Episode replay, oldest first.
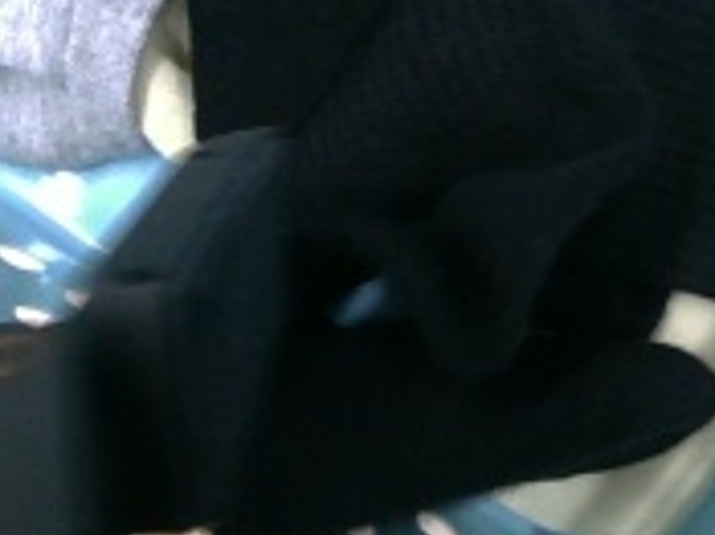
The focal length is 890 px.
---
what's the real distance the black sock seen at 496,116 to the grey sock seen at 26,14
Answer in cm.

It's about 8.7 centimeters.

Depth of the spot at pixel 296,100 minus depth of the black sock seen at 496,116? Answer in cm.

by 2.6 centimeters

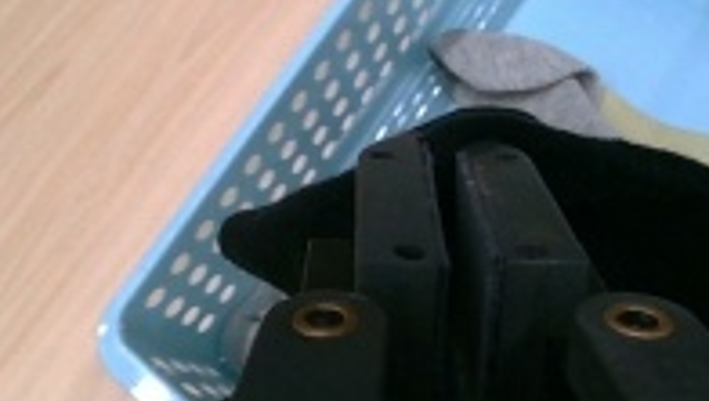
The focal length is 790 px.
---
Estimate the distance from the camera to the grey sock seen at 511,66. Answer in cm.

34.6 centimeters.

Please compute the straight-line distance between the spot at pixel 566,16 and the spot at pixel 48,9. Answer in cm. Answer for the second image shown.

The distance is about 27.0 centimeters.

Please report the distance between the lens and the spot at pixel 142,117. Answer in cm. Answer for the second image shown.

About 39.4 centimeters.

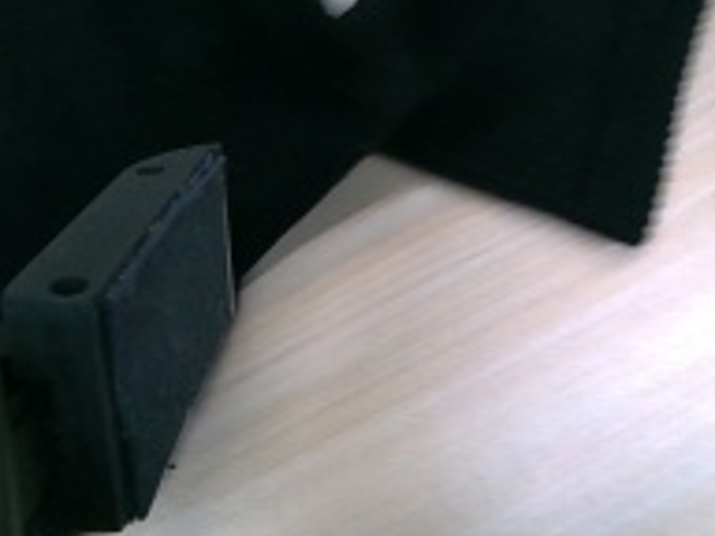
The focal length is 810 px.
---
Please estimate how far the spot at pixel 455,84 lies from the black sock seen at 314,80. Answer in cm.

Looks like 3.3 centimeters.

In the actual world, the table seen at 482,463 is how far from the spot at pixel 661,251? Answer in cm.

I get 6.6 centimeters.

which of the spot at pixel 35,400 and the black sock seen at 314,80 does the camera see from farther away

The black sock seen at 314,80 is further away.

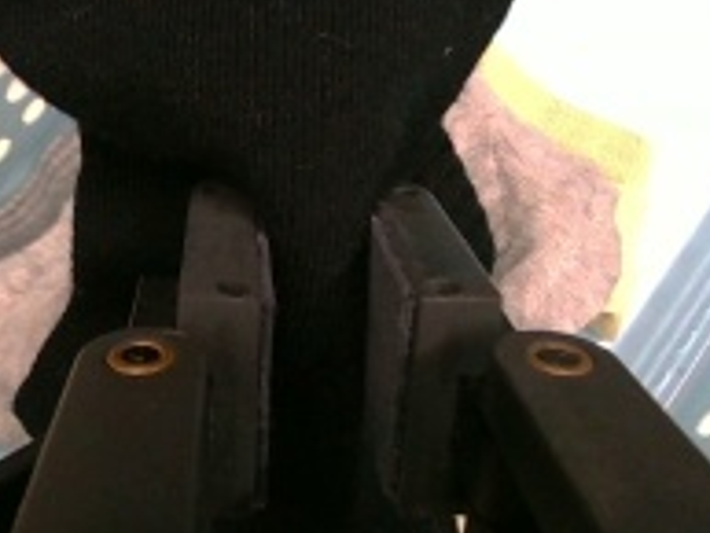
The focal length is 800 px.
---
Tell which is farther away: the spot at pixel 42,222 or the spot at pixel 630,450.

The spot at pixel 42,222 is further.

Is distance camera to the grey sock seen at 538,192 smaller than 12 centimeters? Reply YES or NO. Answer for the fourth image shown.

NO

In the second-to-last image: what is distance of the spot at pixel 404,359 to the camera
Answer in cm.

Roughly 18.7 centimeters.

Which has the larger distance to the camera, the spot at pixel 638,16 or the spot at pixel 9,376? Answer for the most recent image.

Looks like the spot at pixel 638,16.

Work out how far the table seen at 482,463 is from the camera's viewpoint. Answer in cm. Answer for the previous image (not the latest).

It's 18.7 centimeters away.

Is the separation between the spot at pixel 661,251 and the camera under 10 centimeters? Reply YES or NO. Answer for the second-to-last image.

NO

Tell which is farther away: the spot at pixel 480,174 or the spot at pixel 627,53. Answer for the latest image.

The spot at pixel 627,53, I'd say.

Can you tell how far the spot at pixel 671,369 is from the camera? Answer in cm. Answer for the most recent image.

24.6 centimeters.

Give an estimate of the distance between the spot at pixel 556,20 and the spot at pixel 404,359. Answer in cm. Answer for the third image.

Looks like 8.9 centimeters.

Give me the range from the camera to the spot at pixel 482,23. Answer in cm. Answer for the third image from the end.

I'd estimate 37.1 centimeters.

